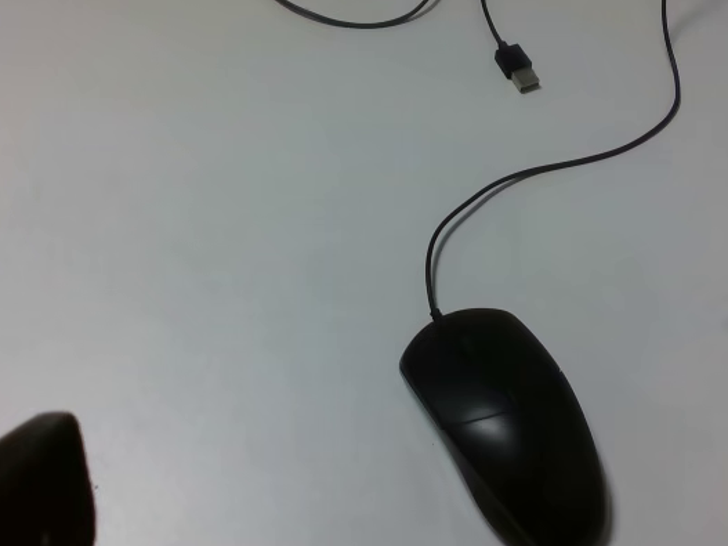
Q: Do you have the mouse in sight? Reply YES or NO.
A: YES
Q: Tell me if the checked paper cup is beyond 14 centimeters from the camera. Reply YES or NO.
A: The camera can't see the checked paper cup from here.
